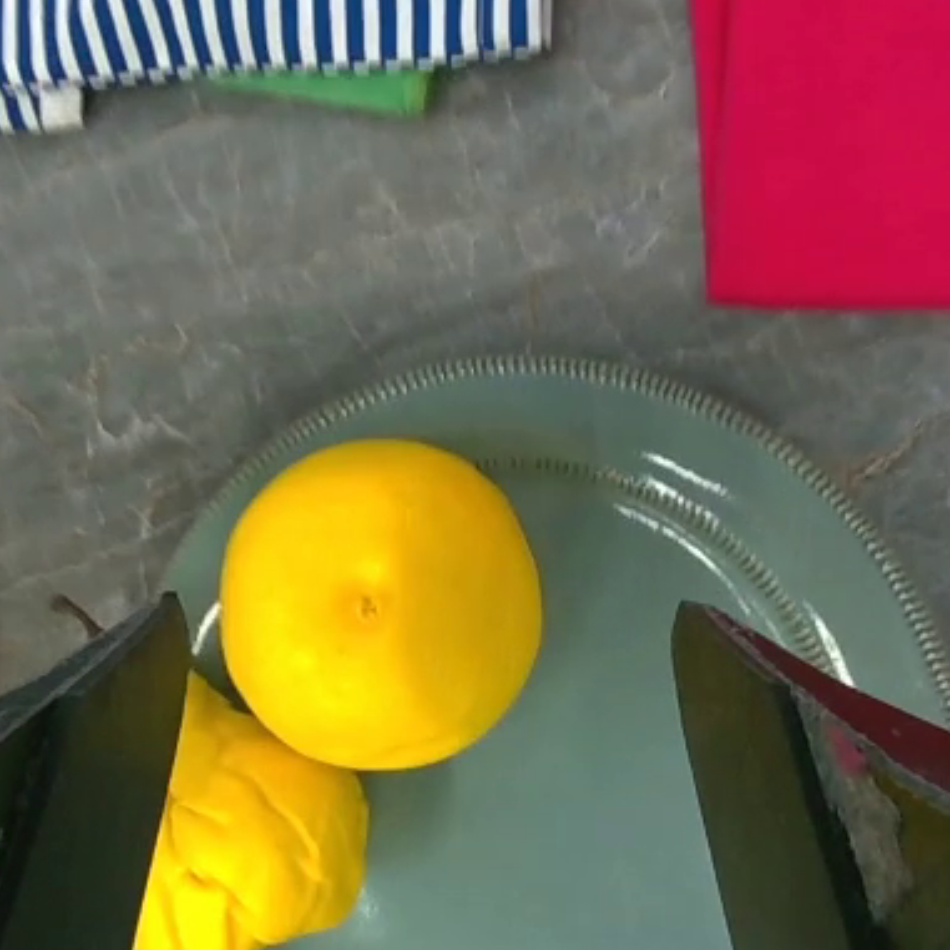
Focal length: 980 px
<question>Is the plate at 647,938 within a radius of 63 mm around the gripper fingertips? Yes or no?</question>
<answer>No</answer>
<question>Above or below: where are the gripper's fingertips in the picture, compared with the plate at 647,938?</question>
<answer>Above</answer>
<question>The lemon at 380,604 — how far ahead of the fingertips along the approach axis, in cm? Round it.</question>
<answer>3 cm</answer>
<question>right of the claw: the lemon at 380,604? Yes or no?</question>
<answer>No</answer>
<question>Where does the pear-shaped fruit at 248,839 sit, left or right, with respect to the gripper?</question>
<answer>Left</answer>
